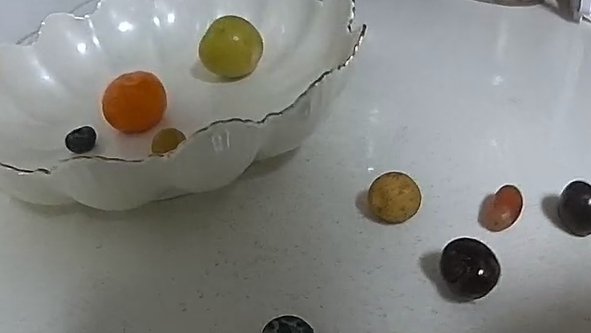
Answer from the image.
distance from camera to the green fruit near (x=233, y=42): 34.3 centimeters
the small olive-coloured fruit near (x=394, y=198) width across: 2.8 centimeters
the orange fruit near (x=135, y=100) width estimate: 4.4 centimeters
